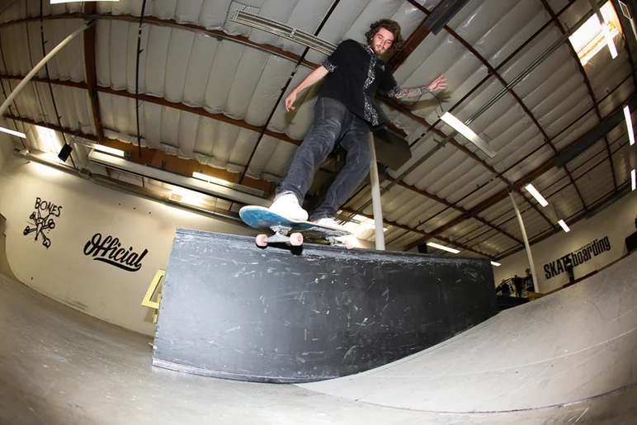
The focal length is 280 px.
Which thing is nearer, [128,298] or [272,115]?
[272,115]

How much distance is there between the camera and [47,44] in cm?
517

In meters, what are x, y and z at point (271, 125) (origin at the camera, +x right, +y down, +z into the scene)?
(-0.99, -1.80, 5.84)

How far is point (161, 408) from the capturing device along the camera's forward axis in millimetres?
672

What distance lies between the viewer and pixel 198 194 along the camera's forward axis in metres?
8.36

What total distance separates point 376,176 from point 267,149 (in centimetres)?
301

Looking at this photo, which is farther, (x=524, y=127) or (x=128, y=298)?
(x=128, y=298)

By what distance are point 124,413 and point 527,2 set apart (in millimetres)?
6166

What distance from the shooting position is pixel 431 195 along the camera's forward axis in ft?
27.0

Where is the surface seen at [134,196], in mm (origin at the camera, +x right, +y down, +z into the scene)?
(-5396, -459, 8219)

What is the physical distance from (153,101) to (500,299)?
7.02 m

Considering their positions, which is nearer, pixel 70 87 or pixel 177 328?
pixel 177 328

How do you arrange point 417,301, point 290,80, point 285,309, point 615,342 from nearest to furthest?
point 615,342 → point 285,309 → point 417,301 → point 290,80

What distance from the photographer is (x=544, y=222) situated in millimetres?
10922

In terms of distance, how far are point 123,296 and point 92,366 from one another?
7849 millimetres

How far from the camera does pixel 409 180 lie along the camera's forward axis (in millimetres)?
7602

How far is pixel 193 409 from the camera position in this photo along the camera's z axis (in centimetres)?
72

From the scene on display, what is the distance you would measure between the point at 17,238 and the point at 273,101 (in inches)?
284

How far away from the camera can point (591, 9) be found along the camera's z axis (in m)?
4.30

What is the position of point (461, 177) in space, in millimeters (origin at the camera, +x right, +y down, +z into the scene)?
(3832, -928, 7520)

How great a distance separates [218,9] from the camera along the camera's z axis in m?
4.12

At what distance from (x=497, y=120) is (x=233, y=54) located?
212 inches

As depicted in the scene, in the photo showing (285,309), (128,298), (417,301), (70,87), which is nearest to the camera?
(285,309)
